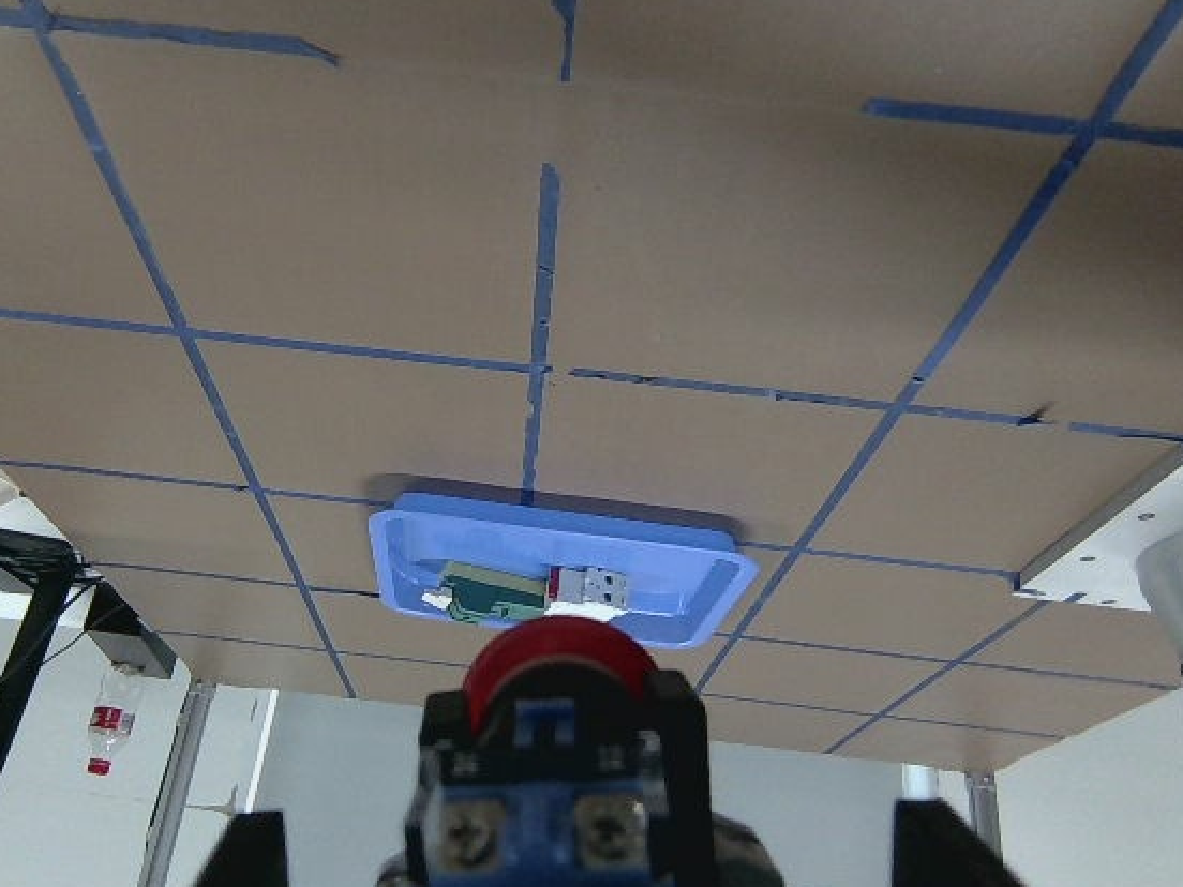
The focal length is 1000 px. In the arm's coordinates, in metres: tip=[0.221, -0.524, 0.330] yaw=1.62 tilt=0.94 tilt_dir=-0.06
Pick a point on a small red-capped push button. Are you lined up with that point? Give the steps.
Small red-capped push button: pixel (553, 780)
Spot straight below the gripper: (594, 703)
Gap right in the image ≈ -0.005 m
Gap up in the image ≈ 0.017 m, ignoring height (the point only appears below the landing spot because of the viewpoint)
Image right, in the arm's axes = (cos(yaw), sin(yaw)) = (cos(1.62), sin(1.62)) = (-0.049, 0.999)
Image up, in the arm's axes = (-sin(yaw), cos(yaw)) = (-0.999, -0.049)
Move = gap right × image right + gap up × image up = -0.005 × (-0.049, 0.999) + 0.017 × (-0.999, -0.049) = (-0.017, -0.006) m
New position = tip + move = (0.221, -0.524) + (-0.017, -0.006) = (0.204, -0.530) m
Length of the move = √((-0.017)² + (-0.006)²) = 0.018 m
Lined up (within 0.02 m)? 0.018 < 0.02, so yes
